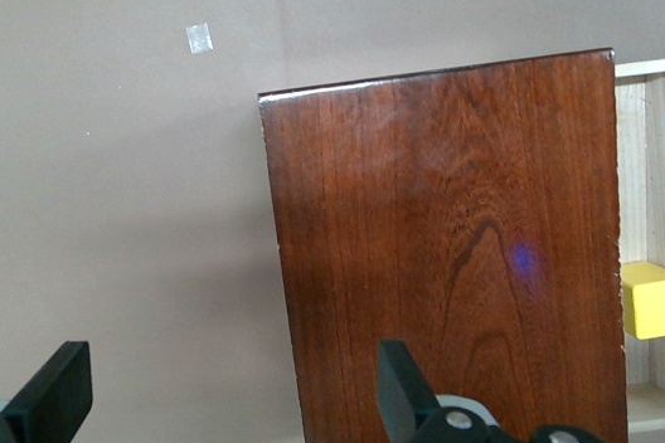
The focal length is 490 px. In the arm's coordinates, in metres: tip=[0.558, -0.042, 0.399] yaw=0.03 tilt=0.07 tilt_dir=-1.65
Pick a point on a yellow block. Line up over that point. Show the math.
Yellow block: pixel (641, 276)
Where the gripper would land: (259, 173)
Offset right in the picture: about 0.341 m
Offset up in the picture: about -0.075 m
Picture right, in the arm's axes = (cos(yaw), sin(yaw)) = (cos(0.03), sin(0.03)) = (1.000, 0.030)
Picture up, in the arm's axes = (-sin(yaw), cos(yaw)) = (-0.030, 1.000)
Move = offset right * picture right + offset up * picture up = 0.341 * (1.000, 0.030) + (-0.075) * (-0.030, 1.000) = (0.343, -0.065) m
New position = tip + move = (0.558, -0.042) + (0.343, -0.065) = (0.901, -0.107) m
Length of the move = sqrt(0.343^2 + (-0.065)^2) = 0.349 m
Lined up to begin with (within 0.02 m)? 0.349 >= 0.02, so no
